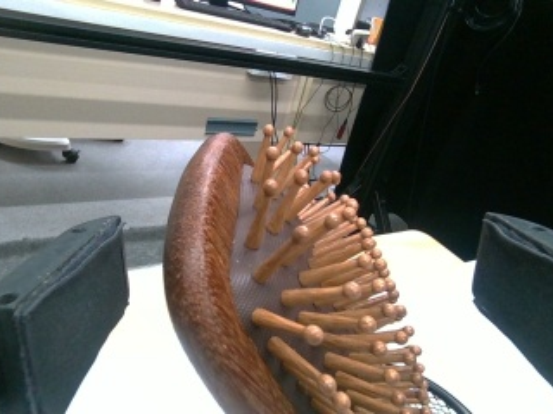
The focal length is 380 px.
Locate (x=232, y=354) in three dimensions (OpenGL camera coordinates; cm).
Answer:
(-0.7, -2.4, -6.1)

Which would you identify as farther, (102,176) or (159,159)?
(159,159)

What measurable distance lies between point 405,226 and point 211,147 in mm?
1599

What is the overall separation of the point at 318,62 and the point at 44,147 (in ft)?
4.020

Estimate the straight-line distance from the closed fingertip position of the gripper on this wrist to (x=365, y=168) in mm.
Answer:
1355

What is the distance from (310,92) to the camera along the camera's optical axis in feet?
4.848

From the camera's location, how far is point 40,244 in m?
1.174

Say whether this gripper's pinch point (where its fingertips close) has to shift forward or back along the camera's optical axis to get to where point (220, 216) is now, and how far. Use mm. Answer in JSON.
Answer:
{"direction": "back", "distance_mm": 49}

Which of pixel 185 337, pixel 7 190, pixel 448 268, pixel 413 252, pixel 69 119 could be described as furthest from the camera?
pixel 7 190

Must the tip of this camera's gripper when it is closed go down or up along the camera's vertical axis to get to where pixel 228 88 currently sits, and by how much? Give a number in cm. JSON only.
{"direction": "up", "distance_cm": 42.6}

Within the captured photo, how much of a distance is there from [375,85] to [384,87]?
60mm

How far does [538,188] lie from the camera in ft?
3.812

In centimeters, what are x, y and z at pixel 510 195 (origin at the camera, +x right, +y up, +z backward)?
(75.4, 3.6, -123.3)

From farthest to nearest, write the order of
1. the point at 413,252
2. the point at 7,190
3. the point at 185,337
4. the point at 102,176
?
the point at 102,176
the point at 7,190
the point at 413,252
the point at 185,337

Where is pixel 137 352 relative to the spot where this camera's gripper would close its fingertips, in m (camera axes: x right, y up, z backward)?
(-0.107, -0.099, -0.155)

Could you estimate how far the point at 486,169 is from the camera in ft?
4.244

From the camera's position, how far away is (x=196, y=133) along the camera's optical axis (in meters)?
1.375

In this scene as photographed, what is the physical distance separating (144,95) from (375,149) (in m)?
0.821

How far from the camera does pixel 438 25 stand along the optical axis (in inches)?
45.57

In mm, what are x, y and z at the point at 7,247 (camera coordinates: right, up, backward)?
(-838, -127, -1127)

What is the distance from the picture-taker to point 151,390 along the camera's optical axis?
247 mm

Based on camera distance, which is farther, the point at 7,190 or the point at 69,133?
the point at 7,190

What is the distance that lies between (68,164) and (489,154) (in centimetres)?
166.9

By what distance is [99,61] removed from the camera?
1.071m

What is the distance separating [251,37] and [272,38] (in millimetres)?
81

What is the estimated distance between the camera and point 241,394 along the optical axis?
0.062 meters

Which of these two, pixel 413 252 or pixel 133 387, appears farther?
pixel 413 252
